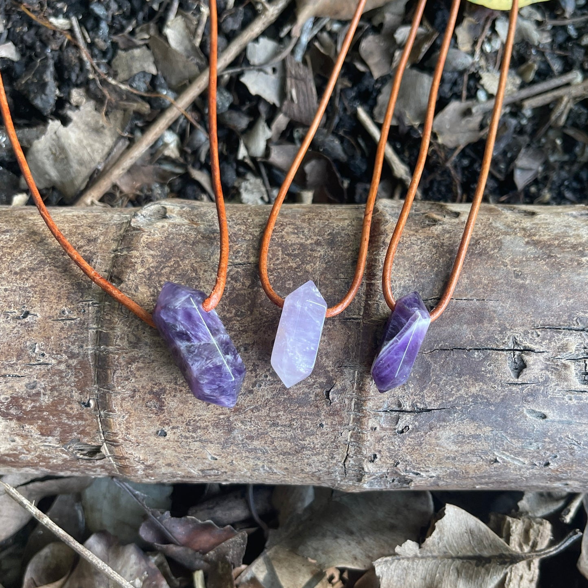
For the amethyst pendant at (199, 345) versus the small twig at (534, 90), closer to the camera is the amethyst pendant.
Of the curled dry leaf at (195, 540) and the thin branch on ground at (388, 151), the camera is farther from the thin branch on ground.
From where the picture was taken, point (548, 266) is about 20.0 cm away.
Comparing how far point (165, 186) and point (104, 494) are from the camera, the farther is point (165, 186).
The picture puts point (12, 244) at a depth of 20.5 cm.
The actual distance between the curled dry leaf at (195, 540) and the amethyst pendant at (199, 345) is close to 7.4 cm.
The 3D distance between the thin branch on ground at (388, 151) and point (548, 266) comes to 10.5 cm.
